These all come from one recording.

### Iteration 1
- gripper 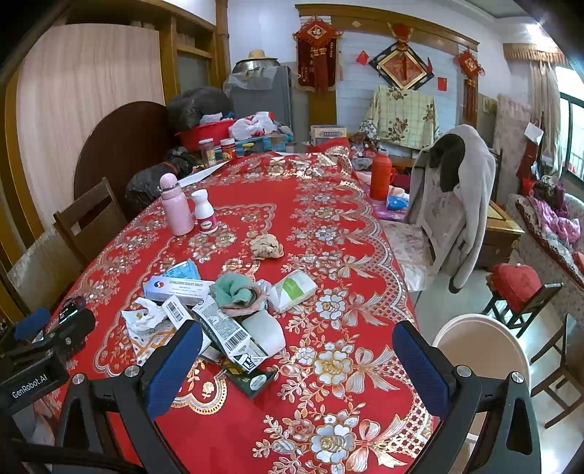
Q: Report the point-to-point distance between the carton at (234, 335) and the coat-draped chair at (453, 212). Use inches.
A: approximately 31.7 inches
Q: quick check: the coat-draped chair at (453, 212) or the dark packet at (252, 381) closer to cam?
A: the dark packet

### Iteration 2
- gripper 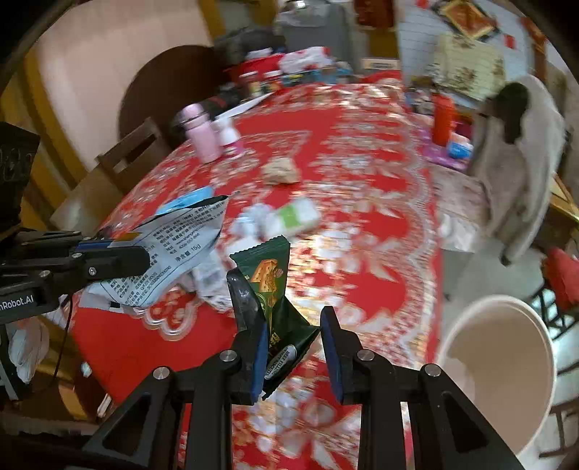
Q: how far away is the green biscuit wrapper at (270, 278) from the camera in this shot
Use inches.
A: approximately 4.4 inches
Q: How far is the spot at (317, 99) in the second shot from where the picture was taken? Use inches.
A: approximately 26.4 inches
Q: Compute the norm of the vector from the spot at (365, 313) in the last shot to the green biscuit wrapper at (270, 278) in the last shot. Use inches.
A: approximately 5.4 inches
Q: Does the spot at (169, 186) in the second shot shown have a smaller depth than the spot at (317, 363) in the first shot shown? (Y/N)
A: N
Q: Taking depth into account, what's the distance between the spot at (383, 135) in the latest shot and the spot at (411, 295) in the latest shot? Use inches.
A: approximately 16.2 inches
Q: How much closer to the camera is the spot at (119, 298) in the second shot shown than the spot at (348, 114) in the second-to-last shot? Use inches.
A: 85.1 inches
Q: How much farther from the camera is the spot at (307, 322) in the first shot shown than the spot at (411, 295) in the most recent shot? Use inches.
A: 4.3 inches
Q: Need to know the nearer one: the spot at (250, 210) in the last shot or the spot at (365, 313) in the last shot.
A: the spot at (365, 313) in the last shot
